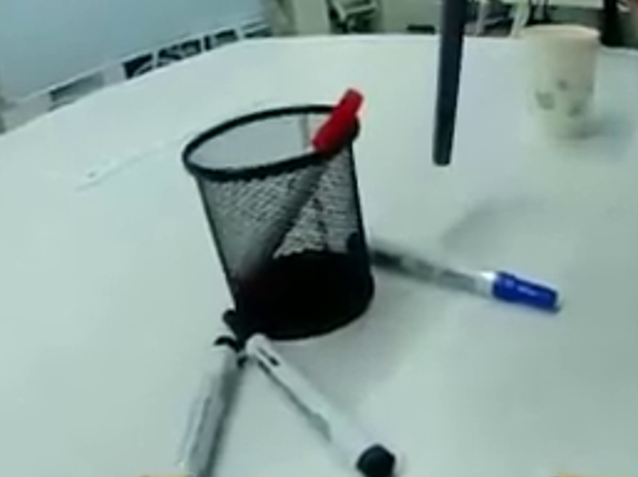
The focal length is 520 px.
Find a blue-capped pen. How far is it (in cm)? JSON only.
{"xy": [492, 284], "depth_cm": 26.9}
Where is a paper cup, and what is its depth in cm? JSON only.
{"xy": [564, 50], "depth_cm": 40.2}
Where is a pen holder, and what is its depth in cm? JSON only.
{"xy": [284, 212], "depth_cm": 22.9}
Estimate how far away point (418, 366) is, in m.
0.239
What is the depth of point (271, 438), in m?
0.211
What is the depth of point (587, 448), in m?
0.183
